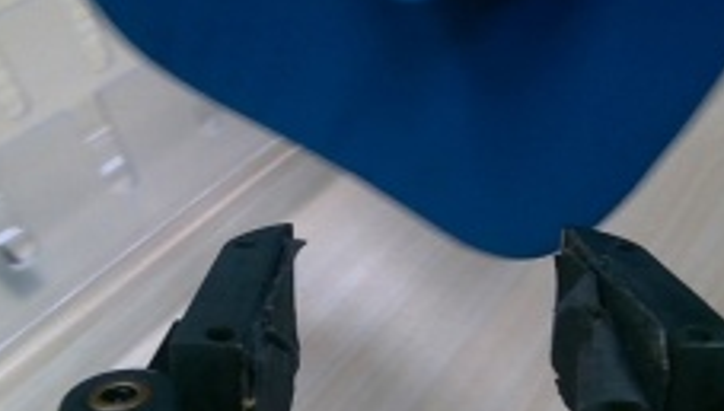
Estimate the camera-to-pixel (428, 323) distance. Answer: 22.9 cm.
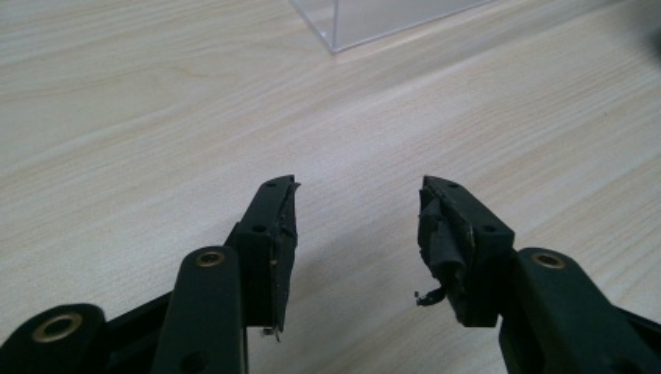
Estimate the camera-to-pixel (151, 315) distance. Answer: 6.5 cm.
